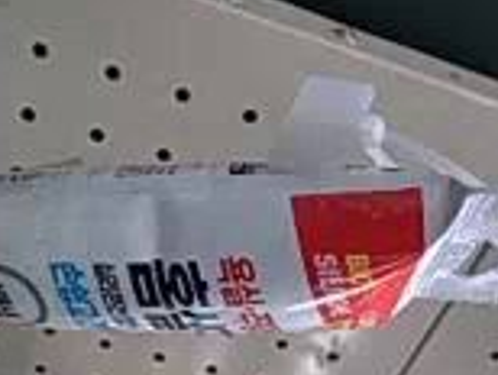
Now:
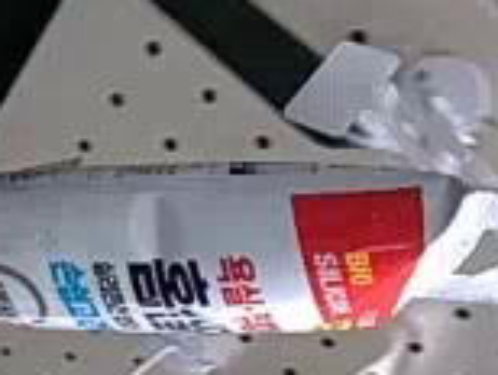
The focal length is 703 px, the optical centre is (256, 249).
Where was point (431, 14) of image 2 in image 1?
out of view
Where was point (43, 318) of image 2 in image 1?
on the gripper
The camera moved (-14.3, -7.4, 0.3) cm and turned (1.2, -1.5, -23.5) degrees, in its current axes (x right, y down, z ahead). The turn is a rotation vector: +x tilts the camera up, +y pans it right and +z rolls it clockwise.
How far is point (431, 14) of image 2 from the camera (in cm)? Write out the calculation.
In image 1: out of view, so can't triangulate
Depth ≈ 24.8 cm
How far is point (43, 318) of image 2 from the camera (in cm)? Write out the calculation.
In image 1: it moves with the camera, so can't triangulate
Depth ≈ 10.8 cm
